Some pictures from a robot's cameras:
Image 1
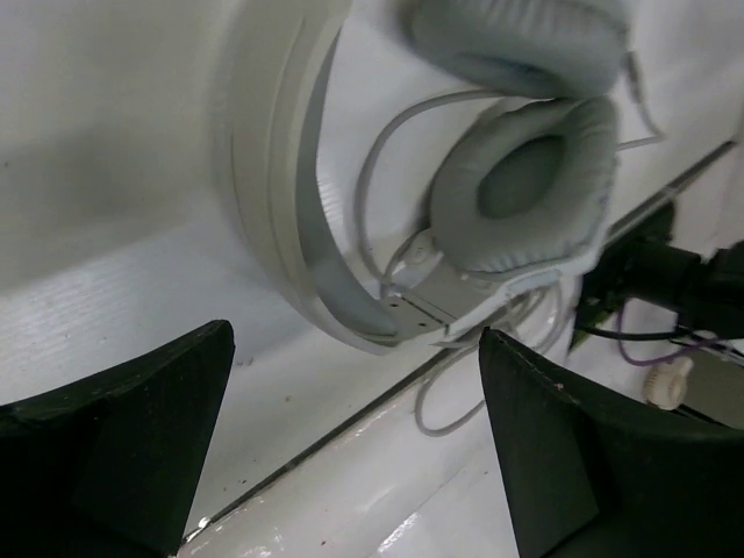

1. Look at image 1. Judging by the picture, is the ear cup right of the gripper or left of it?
right
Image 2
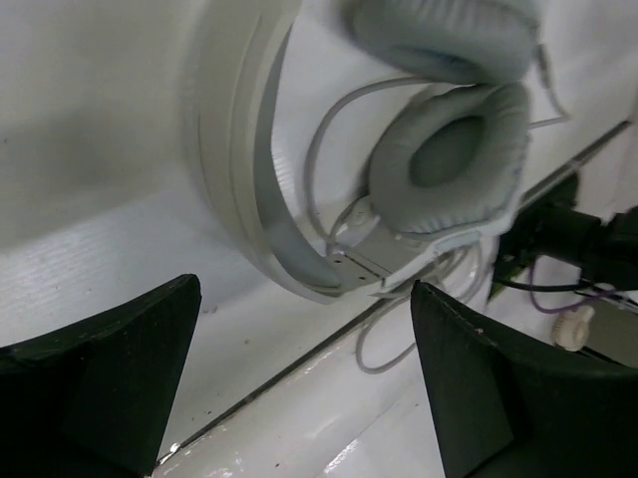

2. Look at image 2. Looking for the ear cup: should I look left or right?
right
